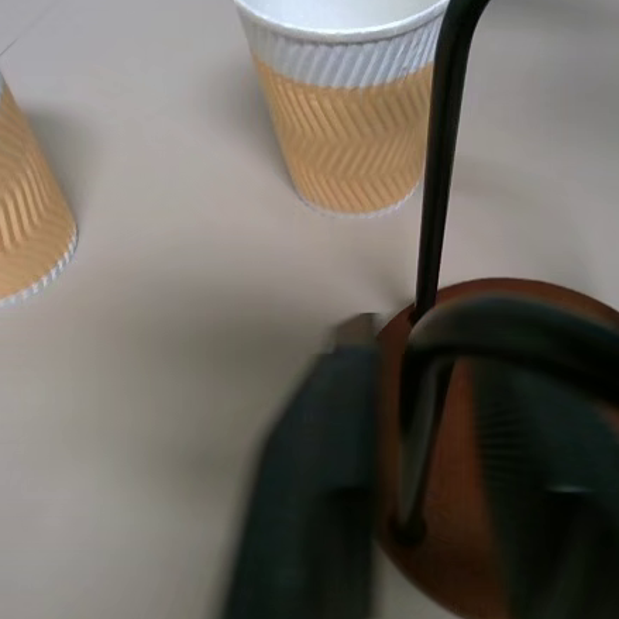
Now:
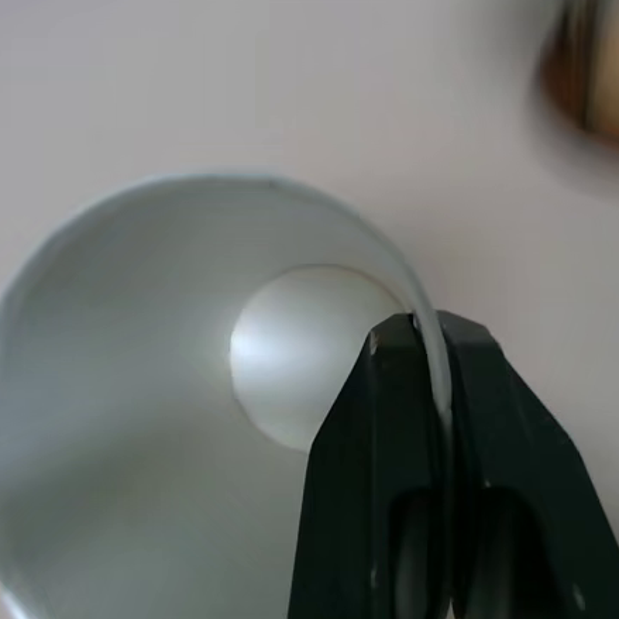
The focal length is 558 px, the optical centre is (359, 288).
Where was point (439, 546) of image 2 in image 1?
on the gripper
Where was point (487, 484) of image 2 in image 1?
on the gripper
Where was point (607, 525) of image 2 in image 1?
on the gripper
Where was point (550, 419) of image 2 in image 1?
on the gripper
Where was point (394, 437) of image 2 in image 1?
on the gripper
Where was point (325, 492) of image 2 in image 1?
on the gripper
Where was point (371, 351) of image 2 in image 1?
on the gripper
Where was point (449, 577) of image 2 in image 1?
on the gripper
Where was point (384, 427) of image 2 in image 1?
on the gripper
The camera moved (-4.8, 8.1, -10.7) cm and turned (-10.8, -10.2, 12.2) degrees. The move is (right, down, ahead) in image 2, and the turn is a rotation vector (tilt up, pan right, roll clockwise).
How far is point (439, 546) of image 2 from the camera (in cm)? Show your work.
In image 1: it moves with the camera, so can't triangulate
Depth: about 6.3 cm
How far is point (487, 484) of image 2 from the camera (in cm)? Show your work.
In image 1: it moves with the camera, so can't triangulate
Depth: about 5.9 cm
